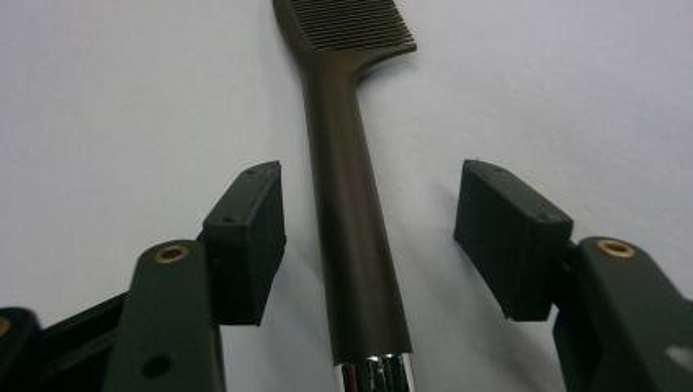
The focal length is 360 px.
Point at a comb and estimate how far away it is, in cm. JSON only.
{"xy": [342, 35], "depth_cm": 13.6}
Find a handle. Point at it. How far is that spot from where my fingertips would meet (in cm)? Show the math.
Where the fingertips would meet: pixel (374, 216), depth ≈ 11.2 cm
Handle: pixel (368, 334), depth ≈ 7.0 cm
Ahead = object depth - fingertip depth = 7.0 - 11.2 = -4.2 cm
Right of the fingertips ≈ -0.4 cm
Down from the fingertips ≈ 2.1 cm
Total distance = sqrt(ahead^2 + right^2 + down^2) = sqrt((-4.2)^2 + (-0.4)^2 + 2.1^2) = 4.7 cm
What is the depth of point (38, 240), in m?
0.126
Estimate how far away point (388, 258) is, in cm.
8.4
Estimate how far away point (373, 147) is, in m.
0.122
